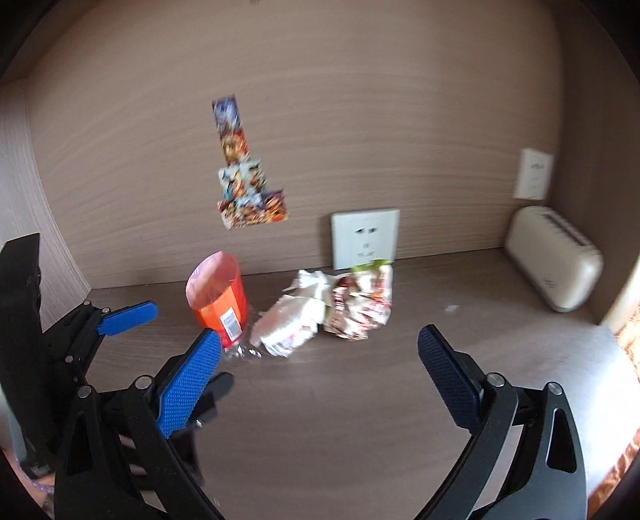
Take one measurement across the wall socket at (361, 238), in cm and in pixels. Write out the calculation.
Actual size ≈ 8.8 cm
Edge pixels: (332, 240), (397, 237)
Size in the image = √((397 - 332)² + (240 - 237)²) = 65 px
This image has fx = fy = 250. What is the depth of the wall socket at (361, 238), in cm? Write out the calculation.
Distance = focal length · actual size / size in the image = 250 · 8.8 / 65 = 33.8 cm
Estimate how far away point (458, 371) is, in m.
0.072
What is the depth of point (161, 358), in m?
0.237
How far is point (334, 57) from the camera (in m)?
0.187
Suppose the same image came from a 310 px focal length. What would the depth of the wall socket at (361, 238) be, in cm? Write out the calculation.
Distance = focal length · actual size / size in the image = 310 · 8.8 / 65 = 42.0 cm
